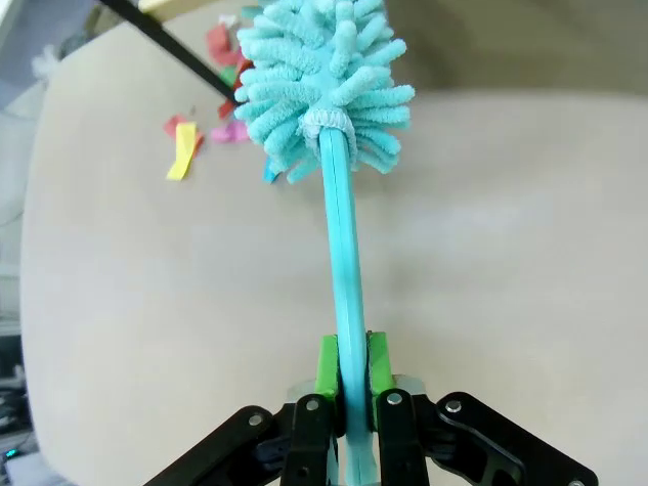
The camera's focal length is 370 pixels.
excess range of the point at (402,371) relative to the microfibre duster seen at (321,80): 10.5cm
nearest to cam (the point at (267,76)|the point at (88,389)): The point at (267,76)
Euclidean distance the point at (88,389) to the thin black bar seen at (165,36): 36.1cm
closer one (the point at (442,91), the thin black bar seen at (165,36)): The thin black bar seen at (165,36)
